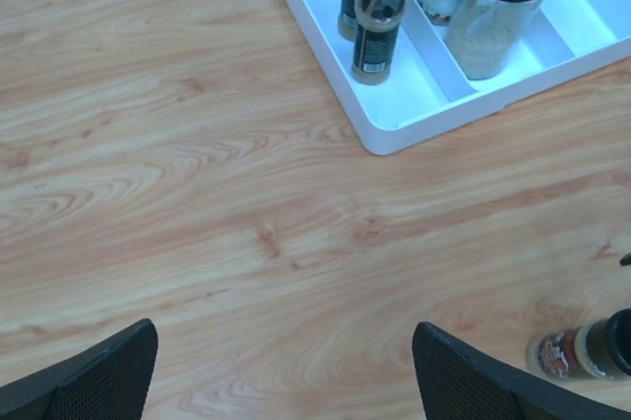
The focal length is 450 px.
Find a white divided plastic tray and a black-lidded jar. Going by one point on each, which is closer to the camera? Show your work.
White divided plastic tray: pixel (579, 32), depth ≈ 43.0 cm
Black-lidded jar: pixel (378, 9), depth ≈ 34.1 cm
Compare the depths: 34.1 < 43.0
Closer: black-lidded jar
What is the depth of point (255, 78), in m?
0.44
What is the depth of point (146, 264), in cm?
38.8
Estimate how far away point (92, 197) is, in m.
0.41
